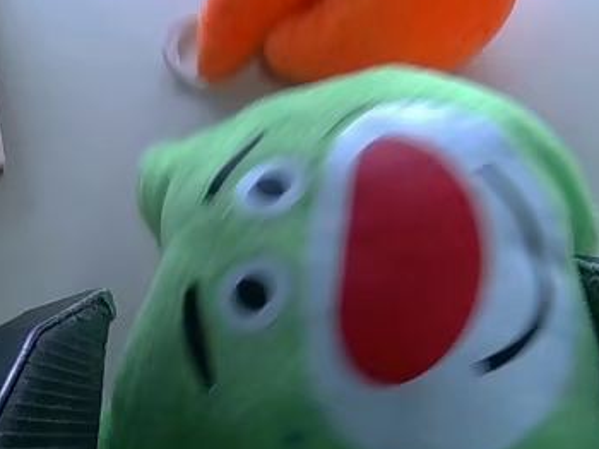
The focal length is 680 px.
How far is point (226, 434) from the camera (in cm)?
8.7
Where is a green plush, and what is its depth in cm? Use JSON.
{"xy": [385, 333], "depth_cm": 8.4}
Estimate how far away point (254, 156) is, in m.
0.104
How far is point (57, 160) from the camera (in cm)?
16.1
